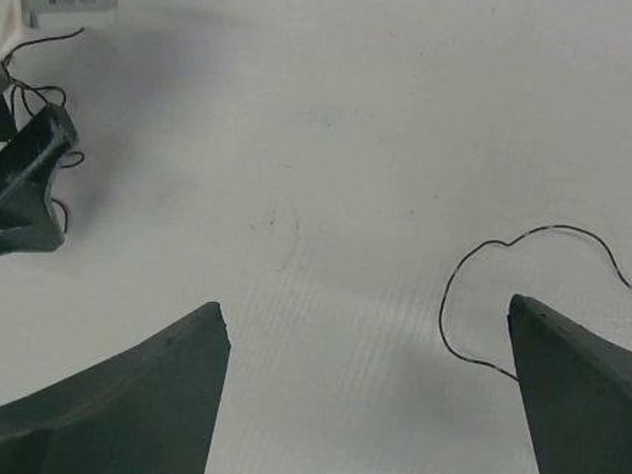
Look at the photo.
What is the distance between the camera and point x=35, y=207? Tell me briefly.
The range from the camera to point x=35, y=207 is 31.0 cm.
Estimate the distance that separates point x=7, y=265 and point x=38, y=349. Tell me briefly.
The vector from point x=7, y=265 to point x=38, y=349 has a length of 6.4 cm.
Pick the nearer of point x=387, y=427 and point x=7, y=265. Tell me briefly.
Between point x=387, y=427 and point x=7, y=265, the one closer to the camera is point x=387, y=427.
